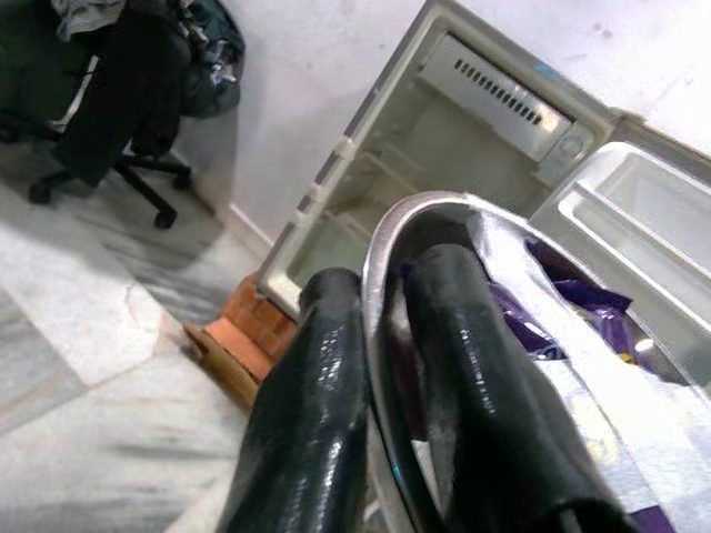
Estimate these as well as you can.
The estimated depth of the point at [121, 107] from the camera is 103.6 centimetres.
The point at [160, 360] sits 104.4 centimetres from the camera.
The distance between the lens and the point at [514, 293] is 11.8 centimetres.
The range from the camera to the point at [221, 42] is 134.2 centimetres.
